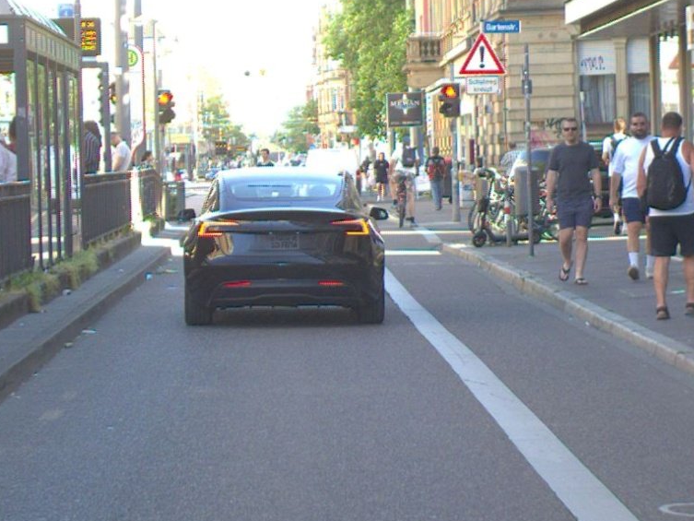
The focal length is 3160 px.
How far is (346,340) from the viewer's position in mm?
26219

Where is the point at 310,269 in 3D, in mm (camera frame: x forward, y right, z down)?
(27895, -324, 81)

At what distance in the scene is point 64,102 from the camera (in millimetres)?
31727

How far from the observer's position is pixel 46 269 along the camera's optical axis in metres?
28.9

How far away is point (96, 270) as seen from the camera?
33147 millimetres

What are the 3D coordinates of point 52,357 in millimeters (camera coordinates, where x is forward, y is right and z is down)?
(22008, -2051, 669)

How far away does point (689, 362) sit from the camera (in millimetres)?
22863

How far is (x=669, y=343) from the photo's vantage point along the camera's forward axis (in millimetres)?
24931

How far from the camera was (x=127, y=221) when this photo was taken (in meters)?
42.0

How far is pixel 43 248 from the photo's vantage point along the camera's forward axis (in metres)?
28.7

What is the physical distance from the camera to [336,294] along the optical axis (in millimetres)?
27849
